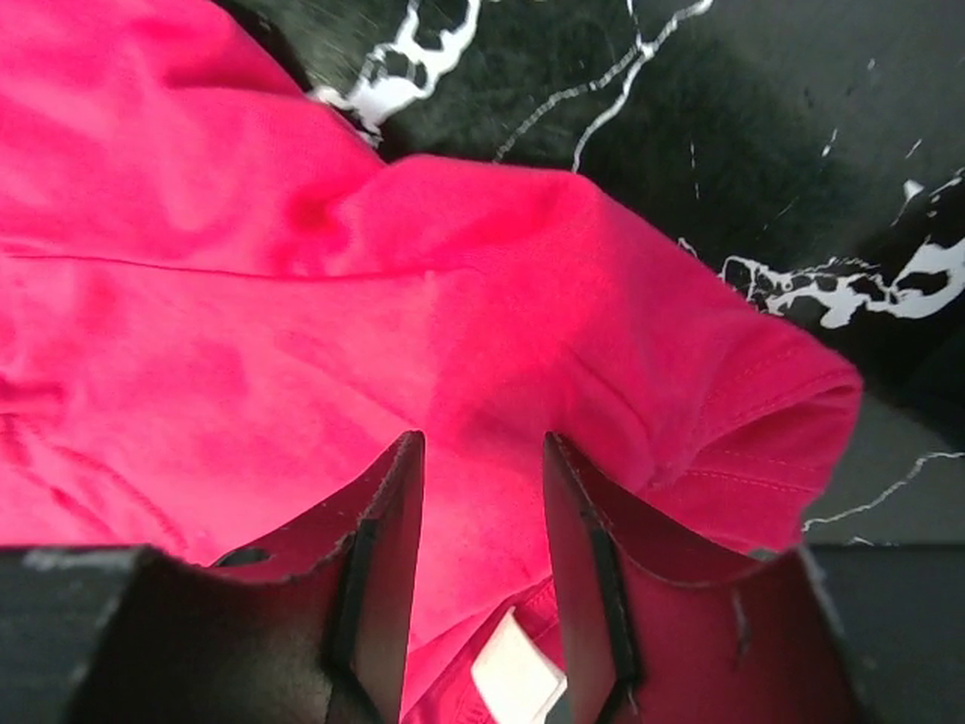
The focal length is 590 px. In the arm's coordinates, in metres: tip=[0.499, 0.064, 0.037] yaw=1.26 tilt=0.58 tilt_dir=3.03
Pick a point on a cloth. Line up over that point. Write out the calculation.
Cloth: pixel (243, 300)
Where the gripper would land: (486, 432)
Gap right in the image ~ -0.067 m
Gap up in the image ~ 0.033 m
Image right, in the arm's axes = (cos(yaw), sin(yaw)) = (cos(1.26), sin(1.26)) = (0.306, 0.952)
Image up, in the arm's axes = (-sin(yaw), cos(yaw)) = (-0.952, 0.306)
Move = gap right * image right + gap up * image up = -0.067 * (0.306, 0.952) + 0.033 * (-0.952, 0.306) = (-0.052, -0.054) m
New position = tip + move = (0.499, 0.064) + (-0.052, -0.054) = (0.447, 0.010) m
Distance to move = sqrt((-0.052)**2 + (-0.054)**2) = 0.075 m
Lined up already (within 0.02 m)? 0.075 >= 0.02, so no
